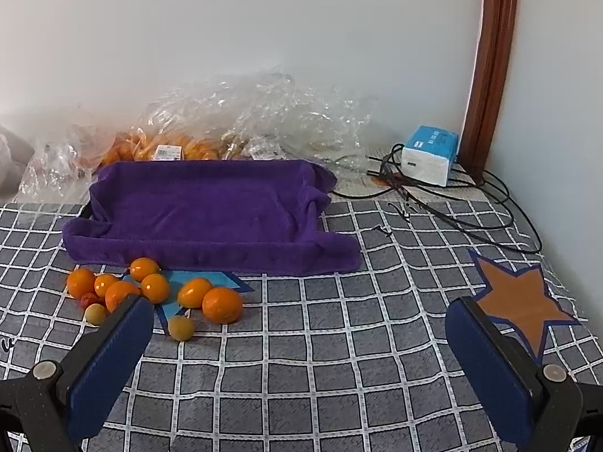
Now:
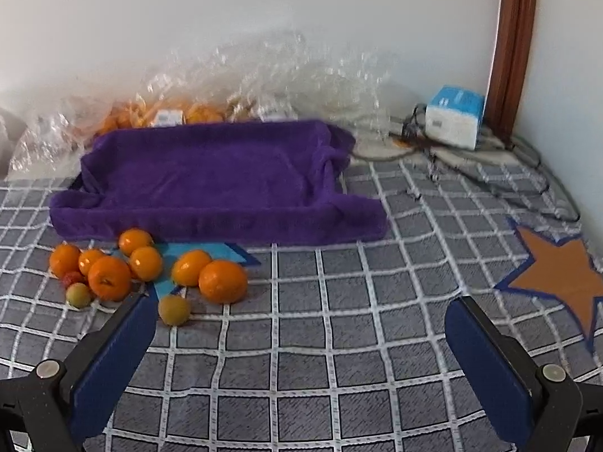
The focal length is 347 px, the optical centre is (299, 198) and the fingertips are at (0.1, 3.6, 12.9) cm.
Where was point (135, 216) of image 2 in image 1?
[143, 246]
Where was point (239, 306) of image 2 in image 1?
[235, 326]
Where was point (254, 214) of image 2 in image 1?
[247, 248]
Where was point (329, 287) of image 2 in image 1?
[310, 311]
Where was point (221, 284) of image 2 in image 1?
[221, 307]
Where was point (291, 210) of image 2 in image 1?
[278, 245]
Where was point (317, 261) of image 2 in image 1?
[300, 289]
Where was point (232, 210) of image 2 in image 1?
[228, 244]
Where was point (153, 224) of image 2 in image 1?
[159, 254]
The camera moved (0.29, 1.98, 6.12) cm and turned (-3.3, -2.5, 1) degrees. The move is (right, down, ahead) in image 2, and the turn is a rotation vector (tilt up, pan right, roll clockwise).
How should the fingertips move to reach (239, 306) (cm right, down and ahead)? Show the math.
Match in image 1: (235, 326)
Lens distortion: too large to triangulate
Depth: about 28.4 cm
Right of the camera: about -5.2 cm
Down from the camera: about 9.3 cm
Offset = (right, down, depth) - fingertips = (-5.2, 9.3, 28.4) - (0.1, 3.6, 12.9) = (-5.3, 5.7, 15.5) cm
Between the fingers? no
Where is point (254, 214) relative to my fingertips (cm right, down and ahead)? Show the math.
Match in image 1: (247, 248)
Lens distortion: too large to triangulate
Depth: about 33.1 cm
Right of the camera = (x - centre x) * depth / focal length = (254 - 299) * 33.1 / 347 = -4.3 cm
Down from the camera = (y - centre y) * depth / focal length = (214 - 198) * 33.1 / 347 = 1.5 cm
Offset = (right, down, depth) - fingertips = (-4.3, 1.5, 33.1) - (0.1, 3.6, 12.9) = (-4.4, -2.1, 20.2) cm
Between the fingers? no
